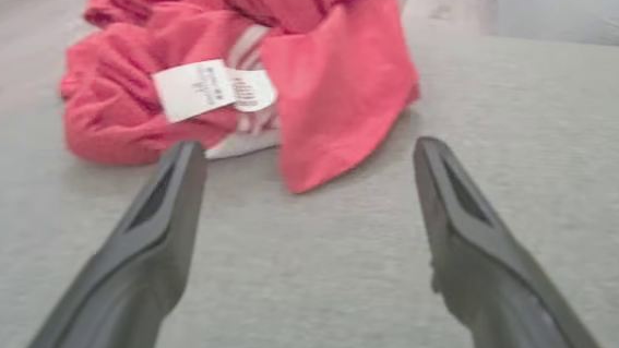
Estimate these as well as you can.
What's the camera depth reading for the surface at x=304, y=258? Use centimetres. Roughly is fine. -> 23 cm
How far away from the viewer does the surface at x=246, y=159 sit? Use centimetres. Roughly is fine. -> 28 cm
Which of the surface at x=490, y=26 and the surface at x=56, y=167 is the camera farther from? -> the surface at x=490, y=26
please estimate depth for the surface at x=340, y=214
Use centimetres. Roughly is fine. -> 25 cm
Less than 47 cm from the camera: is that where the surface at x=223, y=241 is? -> yes
